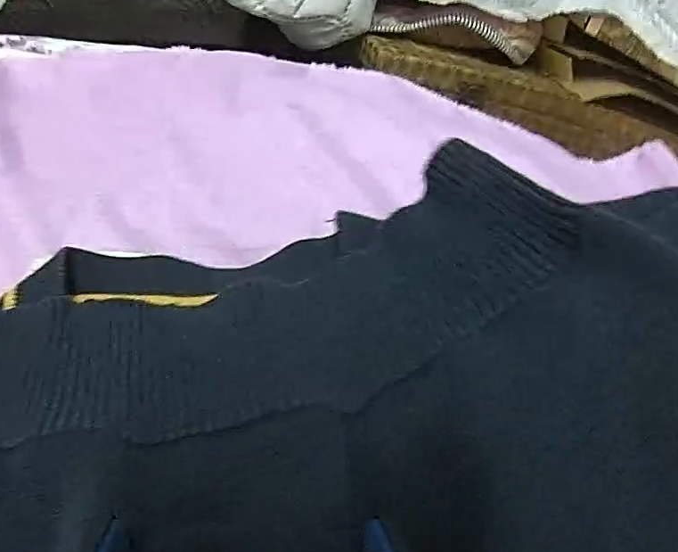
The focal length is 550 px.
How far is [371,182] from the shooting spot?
0.243 metres

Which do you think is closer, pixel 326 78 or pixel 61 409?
pixel 61 409

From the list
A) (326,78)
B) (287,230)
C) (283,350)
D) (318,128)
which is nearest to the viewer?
(283,350)

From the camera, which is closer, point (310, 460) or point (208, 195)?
point (310, 460)

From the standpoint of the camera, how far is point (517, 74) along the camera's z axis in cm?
46.1

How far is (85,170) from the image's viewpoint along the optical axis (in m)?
0.226

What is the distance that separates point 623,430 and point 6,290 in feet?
0.676

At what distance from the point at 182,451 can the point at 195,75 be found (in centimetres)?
21.2

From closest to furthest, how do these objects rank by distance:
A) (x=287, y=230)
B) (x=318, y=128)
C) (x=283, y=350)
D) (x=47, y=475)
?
(x=47, y=475) < (x=283, y=350) < (x=287, y=230) < (x=318, y=128)

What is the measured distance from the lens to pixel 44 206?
0.208 metres

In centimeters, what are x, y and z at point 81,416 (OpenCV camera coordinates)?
(-7.3, 3.8, 14.1)

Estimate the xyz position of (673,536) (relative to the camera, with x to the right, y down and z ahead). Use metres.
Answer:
(0.083, 0.055, 0.103)

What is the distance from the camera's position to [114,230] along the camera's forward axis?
0.210 metres

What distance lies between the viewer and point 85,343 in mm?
159

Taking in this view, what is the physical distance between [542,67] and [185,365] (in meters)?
0.469

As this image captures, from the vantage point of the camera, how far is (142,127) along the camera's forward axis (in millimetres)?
248

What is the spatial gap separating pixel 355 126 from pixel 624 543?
8.39 inches

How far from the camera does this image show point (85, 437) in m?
0.136

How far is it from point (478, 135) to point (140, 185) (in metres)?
0.179

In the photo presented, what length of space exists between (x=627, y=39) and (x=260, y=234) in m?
0.414

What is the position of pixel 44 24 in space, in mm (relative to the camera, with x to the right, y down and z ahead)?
(-228, -225, 380)

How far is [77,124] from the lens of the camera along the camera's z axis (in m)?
0.243
